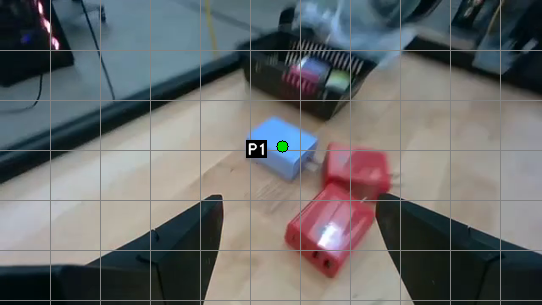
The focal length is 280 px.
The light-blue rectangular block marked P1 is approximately 0.061 m in width.
